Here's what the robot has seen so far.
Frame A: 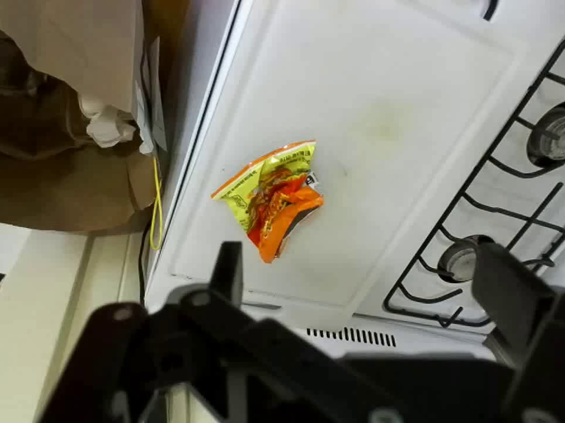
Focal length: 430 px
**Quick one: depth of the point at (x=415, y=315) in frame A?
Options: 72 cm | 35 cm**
72 cm

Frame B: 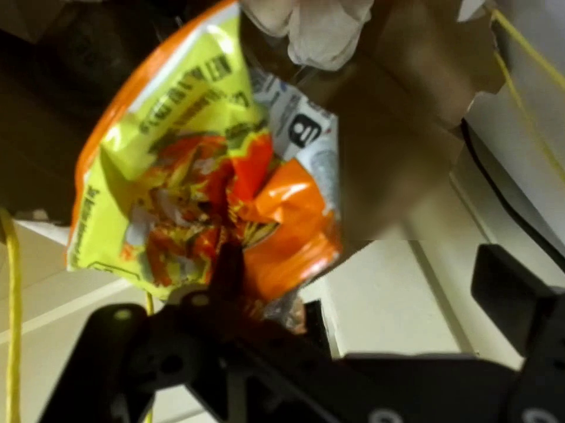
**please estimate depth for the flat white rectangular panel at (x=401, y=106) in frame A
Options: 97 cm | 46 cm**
46 cm

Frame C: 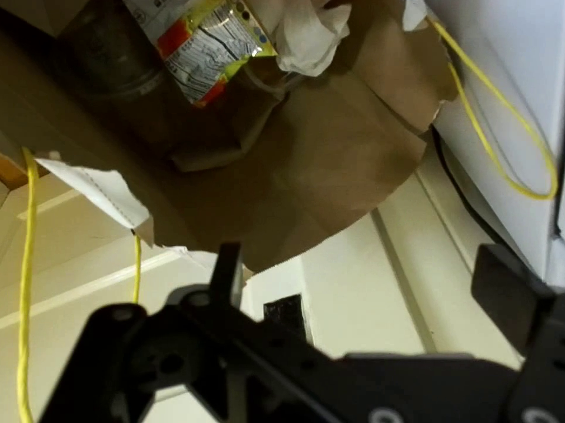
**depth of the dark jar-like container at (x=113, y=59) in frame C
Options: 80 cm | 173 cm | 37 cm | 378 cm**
37 cm

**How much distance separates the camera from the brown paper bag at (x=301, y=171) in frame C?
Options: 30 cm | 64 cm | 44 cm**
44 cm

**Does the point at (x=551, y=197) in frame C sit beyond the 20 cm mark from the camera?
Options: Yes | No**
Yes

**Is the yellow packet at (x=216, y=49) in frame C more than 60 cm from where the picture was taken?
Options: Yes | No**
No

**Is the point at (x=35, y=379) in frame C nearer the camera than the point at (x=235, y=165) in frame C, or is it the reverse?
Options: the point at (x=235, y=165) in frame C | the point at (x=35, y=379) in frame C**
the point at (x=235, y=165) in frame C

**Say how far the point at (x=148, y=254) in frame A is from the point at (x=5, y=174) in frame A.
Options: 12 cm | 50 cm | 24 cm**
24 cm

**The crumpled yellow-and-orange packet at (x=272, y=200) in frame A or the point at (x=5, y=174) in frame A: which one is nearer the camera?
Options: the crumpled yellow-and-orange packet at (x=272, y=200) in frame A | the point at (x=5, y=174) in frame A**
the crumpled yellow-and-orange packet at (x=272, y=200) in frame A

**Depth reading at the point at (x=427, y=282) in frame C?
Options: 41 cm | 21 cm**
41 cm

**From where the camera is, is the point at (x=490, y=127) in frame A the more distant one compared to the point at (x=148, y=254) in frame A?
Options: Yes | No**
No

